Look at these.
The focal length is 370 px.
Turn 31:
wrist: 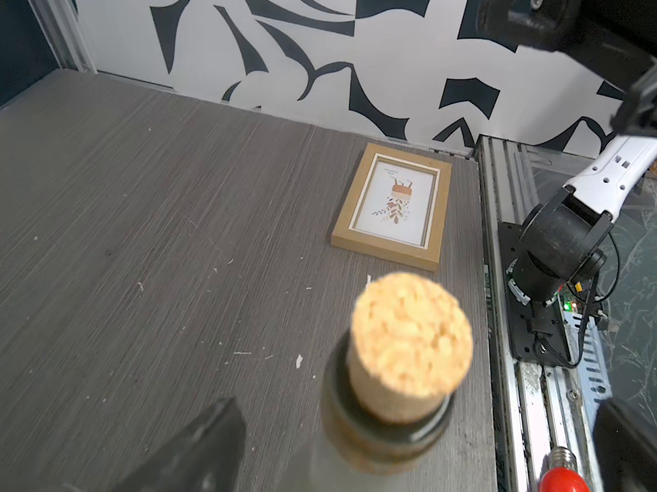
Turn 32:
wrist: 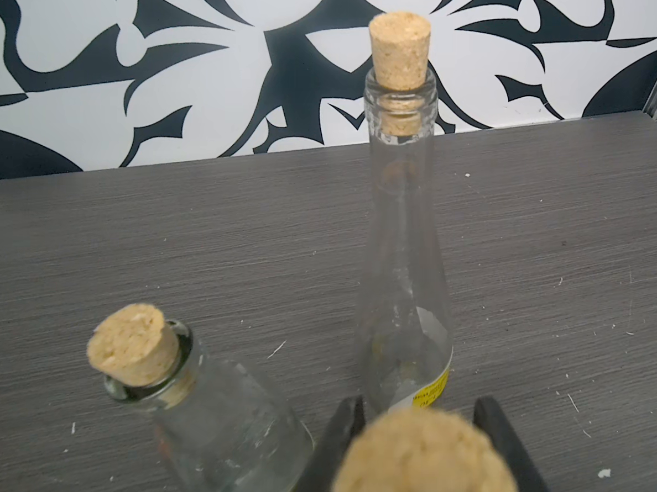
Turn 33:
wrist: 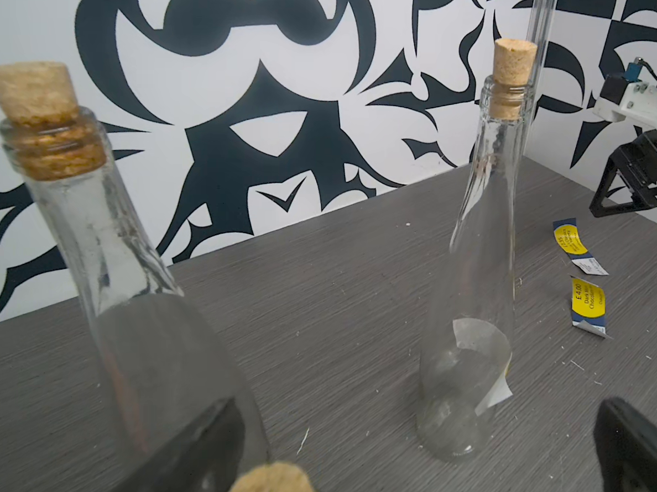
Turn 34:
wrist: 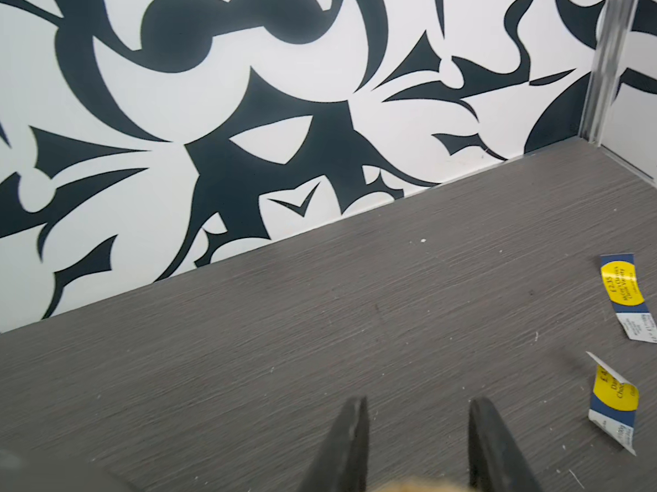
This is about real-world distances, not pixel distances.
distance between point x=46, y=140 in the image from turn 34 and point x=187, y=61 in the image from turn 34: 0.19 metres
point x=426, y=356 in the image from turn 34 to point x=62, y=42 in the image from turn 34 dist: 0.52 metres
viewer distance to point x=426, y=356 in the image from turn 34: 0.44 metres
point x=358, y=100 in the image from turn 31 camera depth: 0.66 metres
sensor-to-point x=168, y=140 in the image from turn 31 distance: 0.60 metres
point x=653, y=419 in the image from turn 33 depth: 0.34 metres
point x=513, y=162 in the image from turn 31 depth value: 0.60 metres
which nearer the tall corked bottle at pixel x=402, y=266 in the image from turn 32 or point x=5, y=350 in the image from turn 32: the tall corked bottle at pixel x=402, y=266 in the image from turn 32
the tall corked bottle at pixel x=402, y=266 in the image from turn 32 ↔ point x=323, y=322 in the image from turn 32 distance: 0.26 metres
